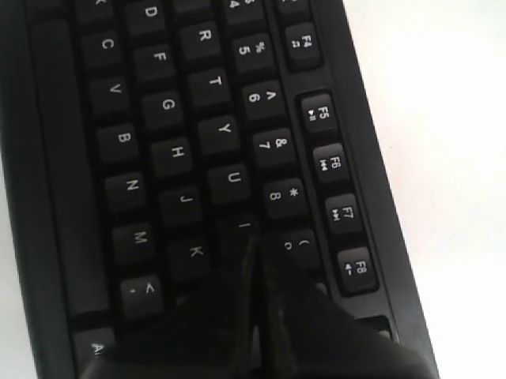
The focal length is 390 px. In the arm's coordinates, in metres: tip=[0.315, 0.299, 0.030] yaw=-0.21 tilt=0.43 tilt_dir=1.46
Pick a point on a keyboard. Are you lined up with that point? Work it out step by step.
Keyboard: pixel (192, 122)
Spot straight below the gripper: (257, 272)
Error right in the image: about -0.026 m
Error up in the image: about 0.055 m
Image right, in the arm's axes = (cos(yaw), sin(yaw)) = (cos(-0.21), sin(-0.21)) = (0.978, -0.208)
Image up, in the arm's axes = (-sin(yaw), cos(yaw)) = (0.208, 0.978)
Move = error right * image right + error up * image up = -0.026 * (0.978, -0.208) + 0.055 * (0.208, 0.978) = (-0.014, 0.059) m
New position = tip + move = (0.315, 0.299) + (-0.014, 0.059) = (0.301, 0.358) m
Length of the move = sqrt((-0.014)^2 + 0.059^2) = 0.061 m
Lined up (within 0.02 m)? 0.061 >= 0.02, so no
